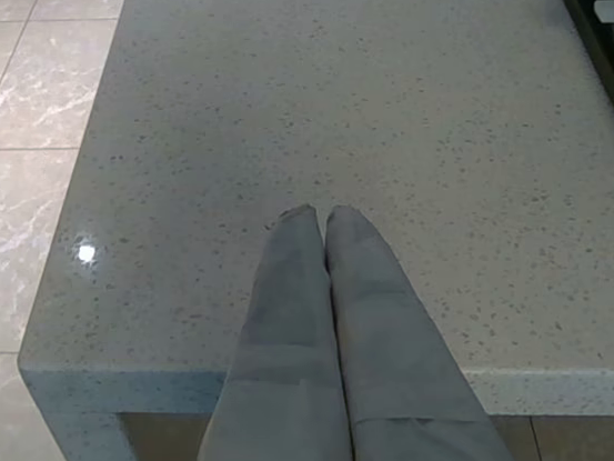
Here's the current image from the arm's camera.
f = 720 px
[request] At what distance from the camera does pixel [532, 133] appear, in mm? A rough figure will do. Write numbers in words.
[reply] four hundred fifty-seven millimetres
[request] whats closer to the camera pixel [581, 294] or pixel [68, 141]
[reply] pixel [581, 294]
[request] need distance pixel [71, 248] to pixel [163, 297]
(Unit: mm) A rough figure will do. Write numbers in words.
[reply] sixty-three millimetres
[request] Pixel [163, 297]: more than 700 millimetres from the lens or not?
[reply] no
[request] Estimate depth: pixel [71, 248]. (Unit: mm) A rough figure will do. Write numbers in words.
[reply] three hundred eighty millimetres
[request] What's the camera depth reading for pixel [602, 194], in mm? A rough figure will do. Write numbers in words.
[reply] four hundred twenty millimetres
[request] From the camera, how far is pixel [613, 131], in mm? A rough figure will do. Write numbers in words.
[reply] four hundred sixty millimetres
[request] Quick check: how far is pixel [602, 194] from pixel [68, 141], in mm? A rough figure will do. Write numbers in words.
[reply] one thousand five hundred fifty-nine millimetres
